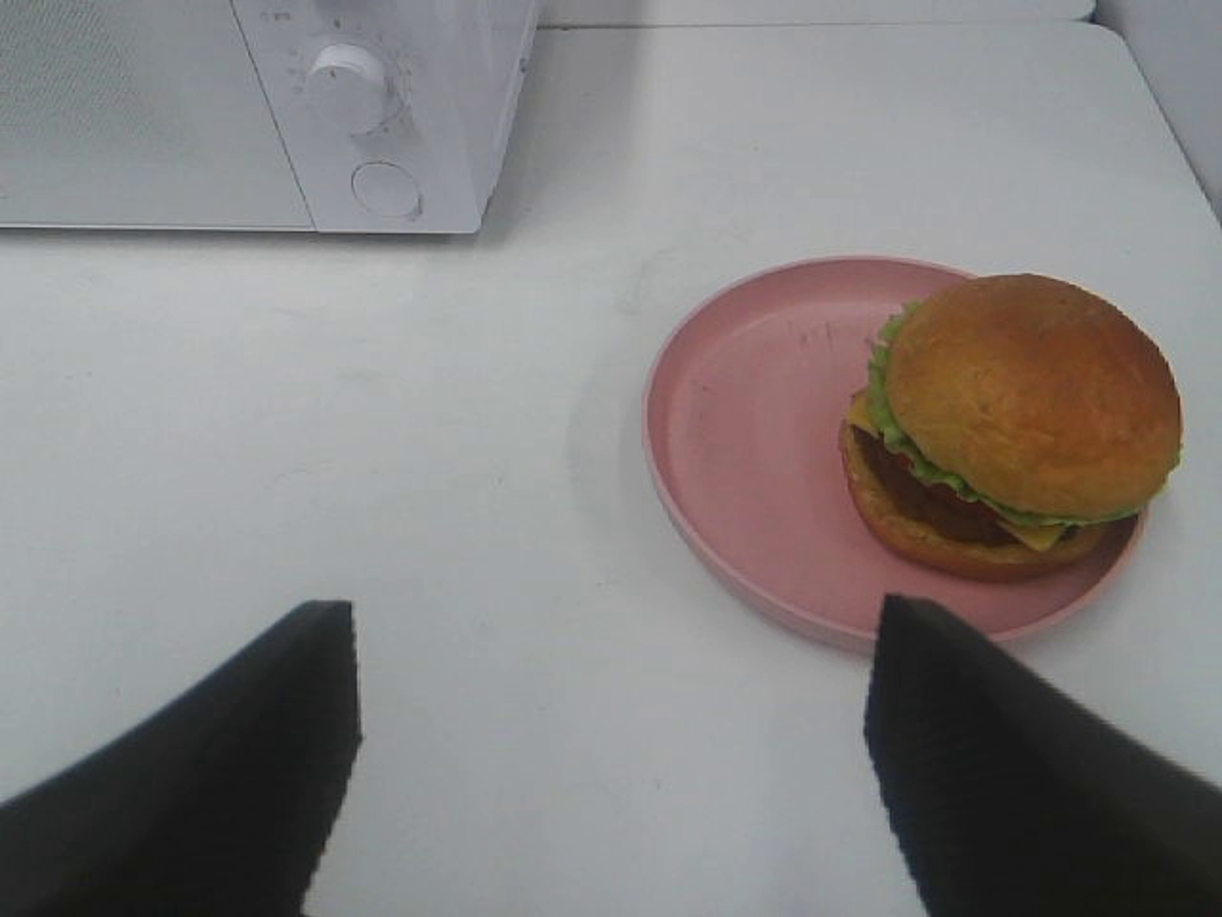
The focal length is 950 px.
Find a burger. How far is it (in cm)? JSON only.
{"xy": [1012, 428], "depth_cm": 32.3}
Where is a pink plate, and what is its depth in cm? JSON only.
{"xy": [753, 381], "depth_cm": 45.7}
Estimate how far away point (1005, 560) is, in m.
0.36
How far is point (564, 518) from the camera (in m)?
0.42
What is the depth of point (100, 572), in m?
0.42
